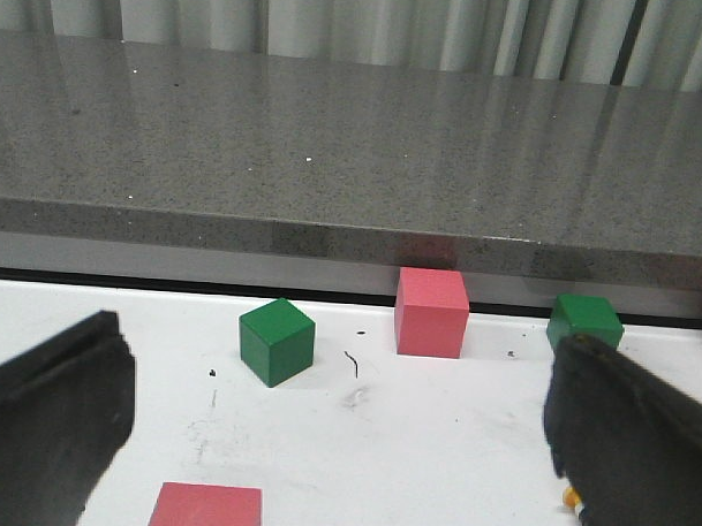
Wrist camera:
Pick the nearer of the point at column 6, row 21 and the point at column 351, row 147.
the point at column 351, row 147
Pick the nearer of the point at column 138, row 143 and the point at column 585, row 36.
the point at column 138, row 143
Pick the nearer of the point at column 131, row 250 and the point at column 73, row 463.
the point at column 73, row 463
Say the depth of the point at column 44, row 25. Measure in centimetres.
106.8 centimetres
